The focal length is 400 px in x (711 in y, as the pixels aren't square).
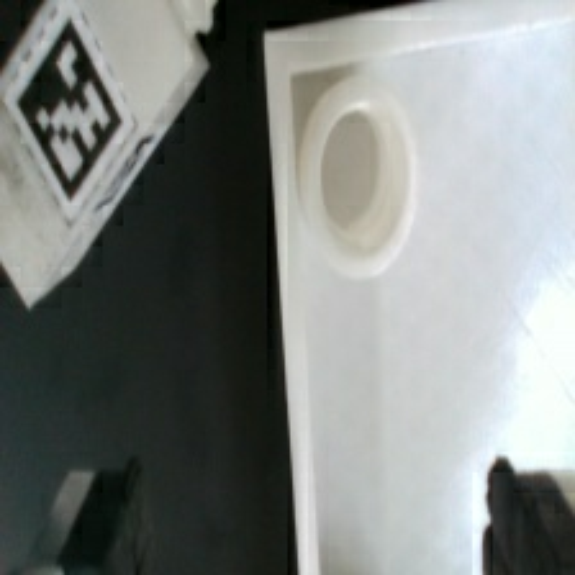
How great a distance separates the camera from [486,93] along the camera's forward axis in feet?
0.47

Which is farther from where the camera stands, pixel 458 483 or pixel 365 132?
pixel 458 483

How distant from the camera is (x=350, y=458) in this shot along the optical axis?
0.16 meters

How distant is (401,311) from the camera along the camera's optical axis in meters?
0.15

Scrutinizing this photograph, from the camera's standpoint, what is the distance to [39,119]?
11.0 centimetres

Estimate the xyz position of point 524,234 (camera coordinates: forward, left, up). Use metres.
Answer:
(0.150, -0.086, 0.010)

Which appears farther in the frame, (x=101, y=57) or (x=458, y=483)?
(x=458, y=483)

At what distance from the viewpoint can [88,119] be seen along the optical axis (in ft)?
0.36

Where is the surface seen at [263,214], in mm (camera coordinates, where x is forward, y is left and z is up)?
(144, 10, 14)

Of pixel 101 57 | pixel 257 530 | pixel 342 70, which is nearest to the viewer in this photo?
pixel 101 57

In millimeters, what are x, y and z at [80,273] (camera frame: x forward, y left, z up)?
(144, 74, 2)

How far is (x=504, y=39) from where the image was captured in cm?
14.0

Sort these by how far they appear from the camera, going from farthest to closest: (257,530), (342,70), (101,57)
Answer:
(257,530) > (342,70) > (101,57)

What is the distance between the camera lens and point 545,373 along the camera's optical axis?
157 millimetres

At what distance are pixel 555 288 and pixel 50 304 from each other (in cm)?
18.5

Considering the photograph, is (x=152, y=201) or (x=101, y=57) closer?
(x=101, y=57)

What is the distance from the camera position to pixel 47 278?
115 millimetres

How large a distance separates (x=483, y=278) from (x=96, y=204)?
0.432ft

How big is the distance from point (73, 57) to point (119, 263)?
0.154ft

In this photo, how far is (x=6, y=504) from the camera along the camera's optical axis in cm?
15.5

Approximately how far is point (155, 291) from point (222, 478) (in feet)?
0.16

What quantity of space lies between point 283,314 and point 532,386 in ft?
0.32
